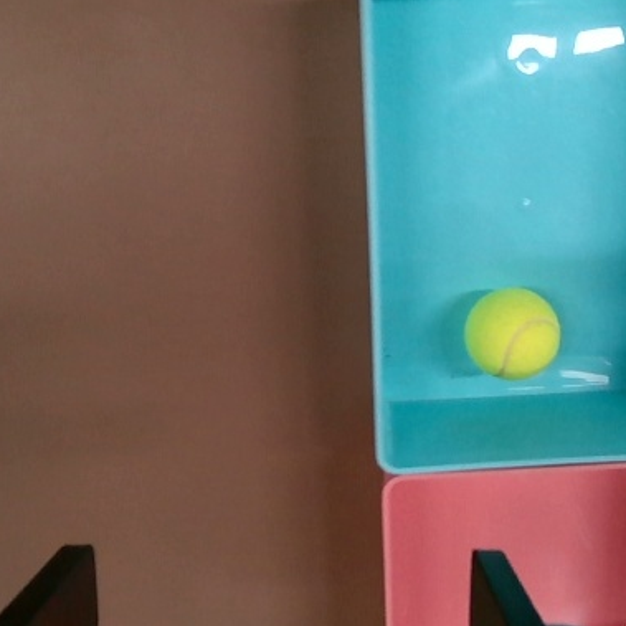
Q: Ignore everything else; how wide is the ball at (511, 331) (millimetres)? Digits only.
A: 65
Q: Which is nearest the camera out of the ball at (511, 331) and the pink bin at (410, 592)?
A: ball
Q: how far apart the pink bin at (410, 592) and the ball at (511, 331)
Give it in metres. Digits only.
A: 0.260
